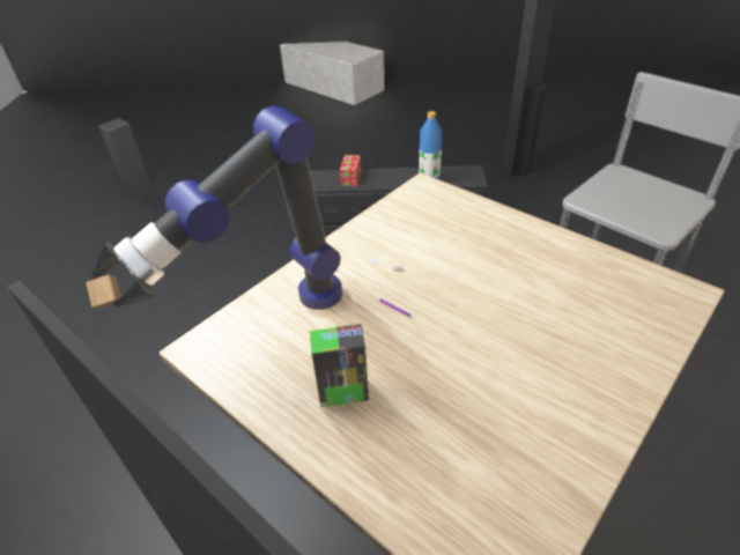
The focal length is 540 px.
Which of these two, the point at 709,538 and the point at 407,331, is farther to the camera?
the point at 709,538

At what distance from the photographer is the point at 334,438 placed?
1012 mm

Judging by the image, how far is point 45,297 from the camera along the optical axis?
2515mm

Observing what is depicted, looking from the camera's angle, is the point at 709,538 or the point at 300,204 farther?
the point at 709,538

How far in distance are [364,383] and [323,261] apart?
0.30 meters

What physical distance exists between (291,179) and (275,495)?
1148 mm

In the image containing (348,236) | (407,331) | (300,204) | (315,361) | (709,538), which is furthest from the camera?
(709,538)

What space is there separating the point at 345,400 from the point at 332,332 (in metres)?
0.16

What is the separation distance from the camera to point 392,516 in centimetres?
89.8

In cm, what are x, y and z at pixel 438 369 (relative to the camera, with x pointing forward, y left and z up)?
(112.5, -14.3, -19.1)

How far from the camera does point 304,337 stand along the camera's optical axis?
1.21m

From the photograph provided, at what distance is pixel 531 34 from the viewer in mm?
2600

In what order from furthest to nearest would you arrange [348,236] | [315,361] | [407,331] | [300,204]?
[348,236] → [407,331] → [300,204] → [315,361]

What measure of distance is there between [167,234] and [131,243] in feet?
0.21

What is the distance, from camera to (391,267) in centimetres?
137.6

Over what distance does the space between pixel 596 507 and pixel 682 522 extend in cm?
99.7

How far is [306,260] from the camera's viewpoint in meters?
1.18

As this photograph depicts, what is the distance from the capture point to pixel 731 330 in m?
2.19

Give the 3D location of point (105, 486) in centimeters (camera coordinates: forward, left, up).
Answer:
(179.5, 87.8, -69.4)

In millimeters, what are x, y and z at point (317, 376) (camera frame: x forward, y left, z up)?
(1000, 97, -183)

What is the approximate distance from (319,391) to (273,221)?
198.9 centimetres

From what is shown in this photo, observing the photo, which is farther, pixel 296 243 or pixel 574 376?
pixel 296 243

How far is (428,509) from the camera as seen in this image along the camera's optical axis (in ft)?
2.97
